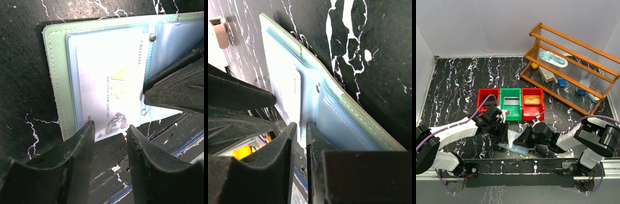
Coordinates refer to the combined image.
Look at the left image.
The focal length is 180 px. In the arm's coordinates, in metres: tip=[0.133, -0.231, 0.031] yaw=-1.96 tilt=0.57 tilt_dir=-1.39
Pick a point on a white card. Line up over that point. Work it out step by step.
White card: pixel (105, 72)
Where the gripper would land: (104, 119)
Error right in the image ≈ 0.002 m
Error up in the image ≈ 0.042 m
Image right, in the arm's axes = (cos(yaw), sin(yaw)) = (cos(-1.96), sin(-1.96)) = (-0.379, -0.925)
Image up, in the arm's axes = (-sin(yaw), cos(yaw)) = (0.925, -0.379)
Move = error right × image right + error up × image up = 0.002 × (-0.379, -0.925) + 0.042 × (0.925, -0.379) = (0.038, -0.018) m
New position = tip + move = (0.133, -0.231) + (0.038, -0.018) = (0.171, -0.249) m
Distance to move = √(0.038² + (-0.018)²) = 0.042 m
Lined up before moving (within 0.02 m)? 0.042 ≥ 0.02, so no
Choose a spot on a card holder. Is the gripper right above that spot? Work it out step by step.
Card holder: pixel (54, 79)
Where the gripper would land: (104, 119)
Error right in the image ≈ -0.034 m
Error up in the image ≈ 0.043 m
Image right, in the arm's axes = (cos(yaw), sin(yaw)) = (cos(-1.96), sin(-1.96)) = (-0.379, -0.925)
Image up, in the arm's axes = (-sin(yaw), cos(yaw)) = (0.925, -0.379)
Move = error right × image right + error up × image up = -0.034 × (-0.379, -0.925) + 0.043 × (0.925, -0.379) = (0.053, 0.015) m
New position = tip + move = (0.133, -0.231) + (0.053, 0.015) = (0.186, -0.216) m
Distance to move = √(0.053² + 0.015²) = 0.055 m
Lined up (within 0.02 m)? 0.055 ≥ 0.02, so no
